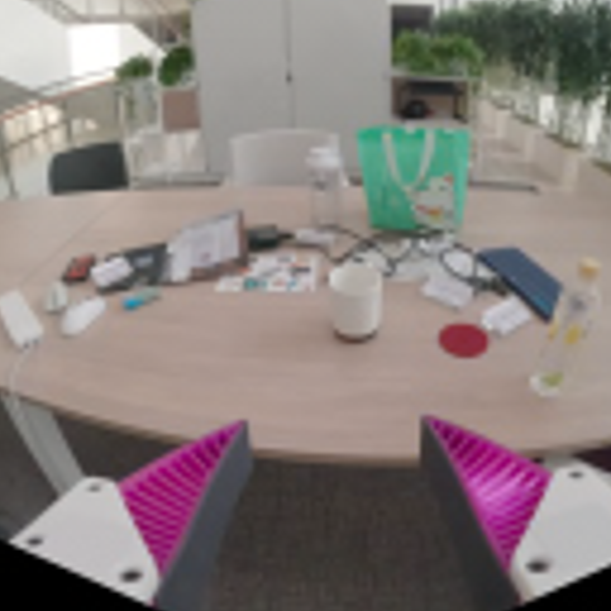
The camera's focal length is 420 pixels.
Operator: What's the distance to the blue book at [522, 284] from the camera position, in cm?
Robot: 78.7 centimetres.
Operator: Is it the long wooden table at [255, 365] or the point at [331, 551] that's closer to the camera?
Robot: The long wooden table at [255, 365].
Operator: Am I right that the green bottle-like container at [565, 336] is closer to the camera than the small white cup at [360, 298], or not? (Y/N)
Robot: Y.
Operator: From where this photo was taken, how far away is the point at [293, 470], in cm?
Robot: 135.1 centimetres.
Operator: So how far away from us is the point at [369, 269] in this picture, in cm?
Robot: 69.6 centimetres.
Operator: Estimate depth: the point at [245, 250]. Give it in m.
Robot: 0.934 metres.
